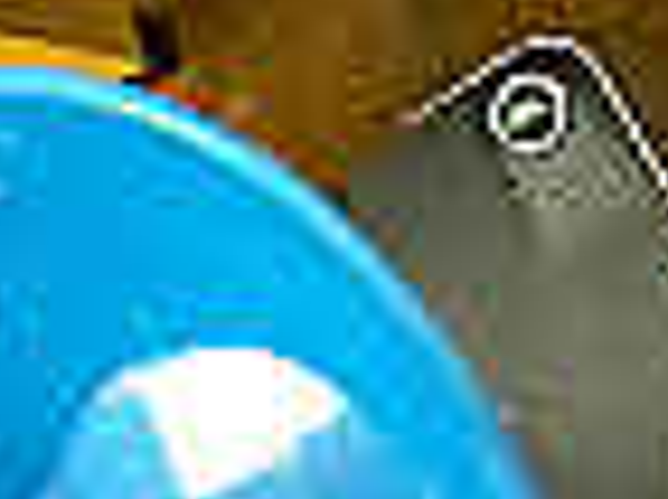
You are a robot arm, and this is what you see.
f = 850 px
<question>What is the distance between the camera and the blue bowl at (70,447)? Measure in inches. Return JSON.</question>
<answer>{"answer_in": 7.8}</answer>
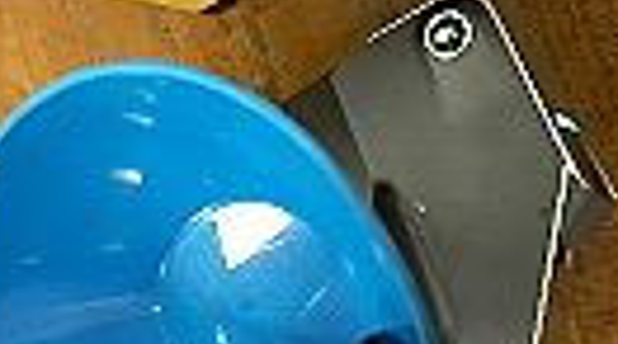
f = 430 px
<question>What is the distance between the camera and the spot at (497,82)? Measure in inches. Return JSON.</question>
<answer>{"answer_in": 18.3}</answer>
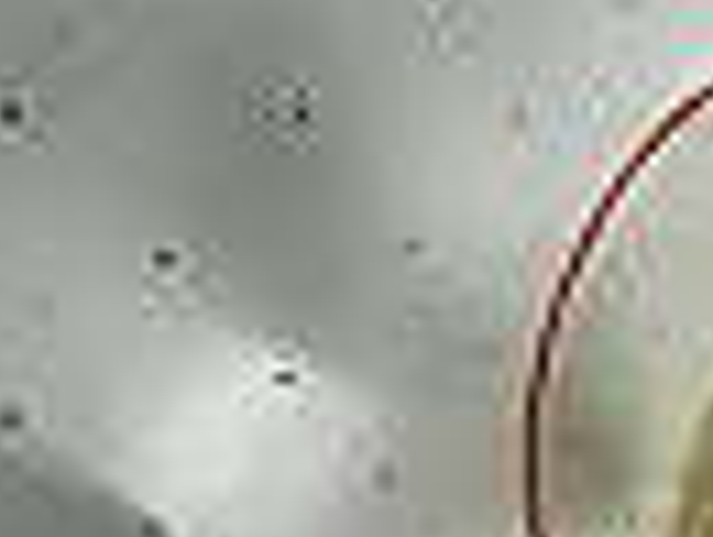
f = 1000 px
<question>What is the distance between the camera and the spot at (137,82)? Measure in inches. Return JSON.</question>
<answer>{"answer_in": 4.6}</answer>
